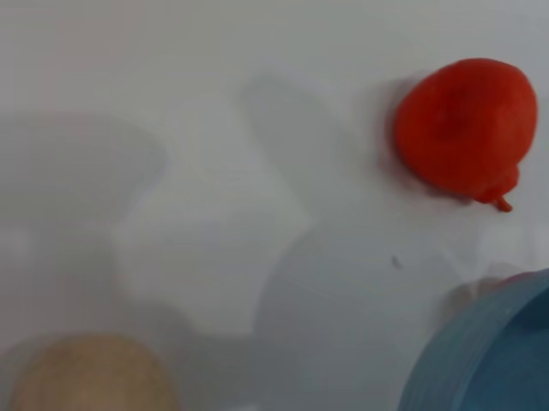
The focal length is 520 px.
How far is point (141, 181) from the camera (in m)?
0.25
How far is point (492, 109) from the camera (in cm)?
28.5
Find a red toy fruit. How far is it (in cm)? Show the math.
Location: (465, 128)
Edges: (398, 105), (530, 144)
Size in pixels = sqrt((530 - 398)^2 + (144 - 105)^2) = 138 px
True size ≈ 7.7 cm
Depth = focal length * true size / size in pixels = 520 * 7.7 / 138 = 29.0 cm
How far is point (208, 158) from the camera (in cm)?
27.0
